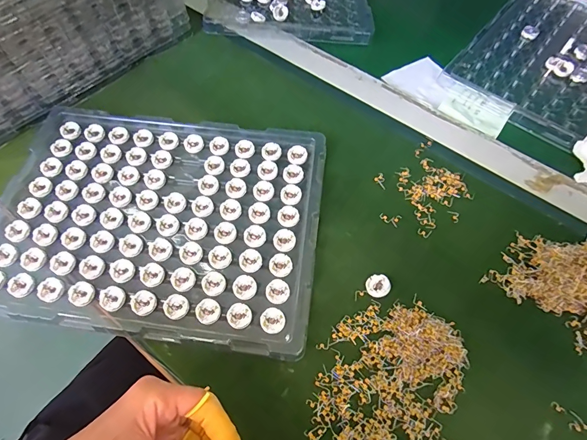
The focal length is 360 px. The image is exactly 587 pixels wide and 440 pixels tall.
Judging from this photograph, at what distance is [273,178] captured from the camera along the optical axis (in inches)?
16.44

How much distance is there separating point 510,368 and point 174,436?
0.294m

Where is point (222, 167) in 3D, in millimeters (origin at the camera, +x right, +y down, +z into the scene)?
(-83, -61, 421)

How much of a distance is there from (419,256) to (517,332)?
10.9cm

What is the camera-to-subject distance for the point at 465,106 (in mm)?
508

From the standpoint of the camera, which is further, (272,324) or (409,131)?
(409,131)

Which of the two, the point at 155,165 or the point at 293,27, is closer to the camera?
the point at 155,165

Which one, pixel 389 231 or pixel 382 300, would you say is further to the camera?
pixel 389 231

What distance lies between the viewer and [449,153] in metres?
0.450

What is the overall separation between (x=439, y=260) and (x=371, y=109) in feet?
0.707

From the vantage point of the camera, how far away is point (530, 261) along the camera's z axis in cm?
38.5

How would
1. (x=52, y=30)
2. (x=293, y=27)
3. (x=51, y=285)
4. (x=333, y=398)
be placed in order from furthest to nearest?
1. (x=293, y=27)
2. (x=52, y=30)
3. (x=51, y=285)
4. (x=333, y=398)

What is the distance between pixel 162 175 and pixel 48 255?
0.143 meters

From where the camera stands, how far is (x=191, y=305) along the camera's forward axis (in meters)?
0.350

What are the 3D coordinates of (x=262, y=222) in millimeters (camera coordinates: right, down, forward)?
(-34, 2, 392)

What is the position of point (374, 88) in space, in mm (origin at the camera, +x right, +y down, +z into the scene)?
(110, -179, 501)

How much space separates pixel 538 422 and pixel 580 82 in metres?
0.467

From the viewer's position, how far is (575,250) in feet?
1.177

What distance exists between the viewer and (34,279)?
35.4cm

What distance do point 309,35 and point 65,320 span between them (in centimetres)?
49.2

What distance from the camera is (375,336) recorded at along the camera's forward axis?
0.345m

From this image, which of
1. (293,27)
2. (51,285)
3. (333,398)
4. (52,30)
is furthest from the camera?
(293,27)

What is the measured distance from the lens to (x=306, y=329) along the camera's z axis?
343 mm
